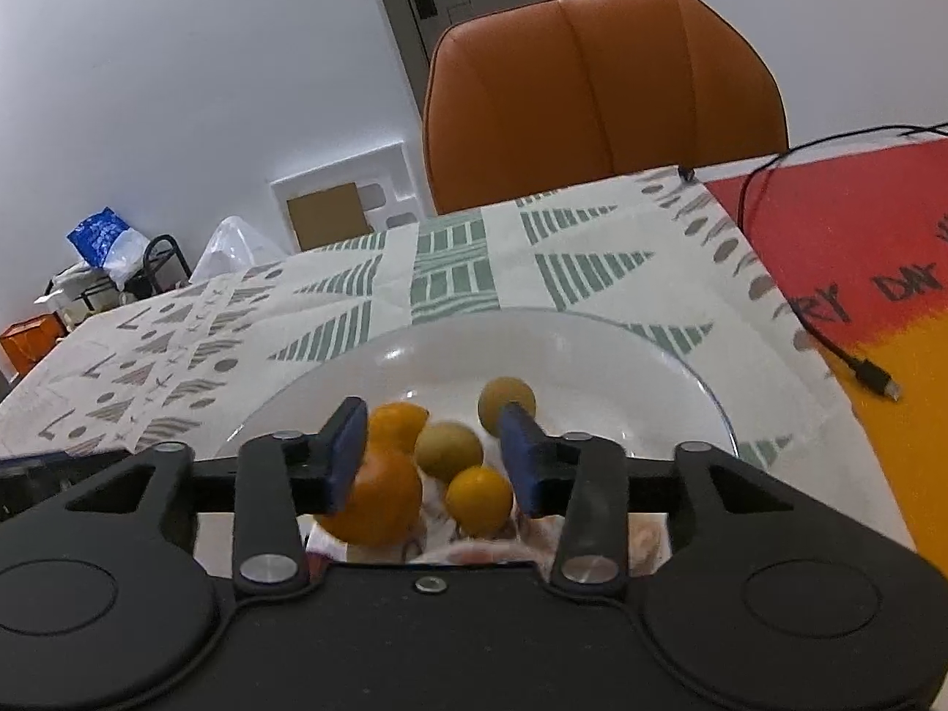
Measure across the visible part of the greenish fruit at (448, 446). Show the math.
Actual span ≈ 2.5 cm
Edges: (419, 468), (473, 430)
Span in pixels = sqrt((473 - 419)^2 + (468 - 430)^2) = 66 px
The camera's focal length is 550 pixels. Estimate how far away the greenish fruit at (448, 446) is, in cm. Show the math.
Distance = focal length * actual span / span in pixels = 550 * 2.5 / 66 = 20.8 cm
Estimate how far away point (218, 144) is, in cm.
168.7
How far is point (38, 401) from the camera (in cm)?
41.3
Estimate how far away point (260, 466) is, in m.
0.08
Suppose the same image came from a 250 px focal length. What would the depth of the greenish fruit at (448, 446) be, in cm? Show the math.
Distance = focal length * actual span / span in pixels = 250 * 2.5 / 66 = 9.5 cm
